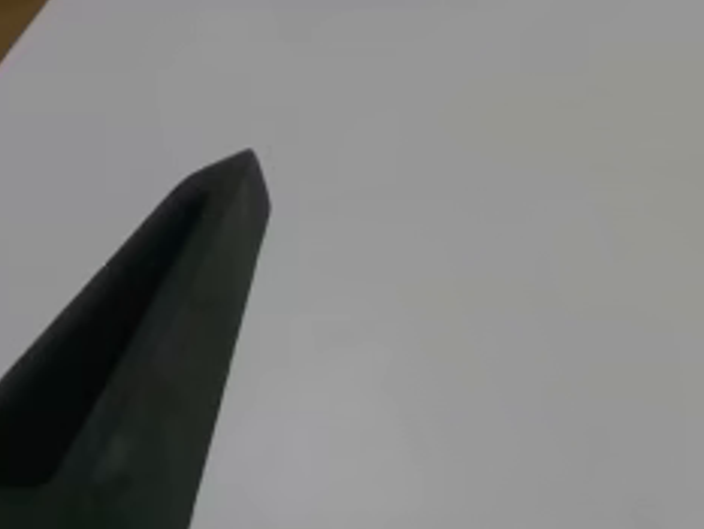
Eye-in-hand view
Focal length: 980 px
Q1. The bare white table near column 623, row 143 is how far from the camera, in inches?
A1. From where the picture was taken, the bare white table near column 623, row 143 is about 14 inches away.

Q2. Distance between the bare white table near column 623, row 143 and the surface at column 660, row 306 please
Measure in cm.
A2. As the crow flies, the bare white table near column 623, row 143 to the surface at column 660, row 306 is 8 centimetres.

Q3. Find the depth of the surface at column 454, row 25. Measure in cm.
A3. The camera sees the surface at column 454, row 25 at a depth of 42 centimetres.

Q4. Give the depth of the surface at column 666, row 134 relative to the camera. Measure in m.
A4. The range from the camera to the surface at column 666, row 134 is 0.34 metres.

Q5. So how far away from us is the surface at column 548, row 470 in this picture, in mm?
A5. The surface at column 548, row 470 is at a depth of 256 millimetres.

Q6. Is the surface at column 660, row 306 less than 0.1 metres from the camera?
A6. no

